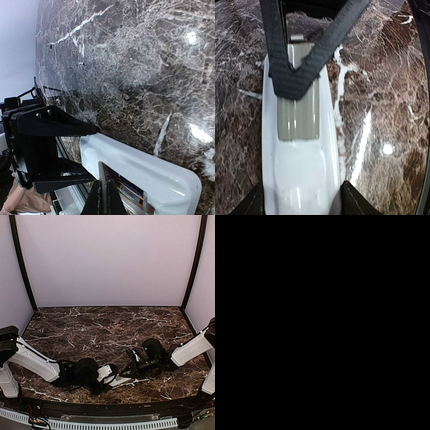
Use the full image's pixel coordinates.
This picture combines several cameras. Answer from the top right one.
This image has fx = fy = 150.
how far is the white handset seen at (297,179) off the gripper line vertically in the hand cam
Up by 1.7 cm.
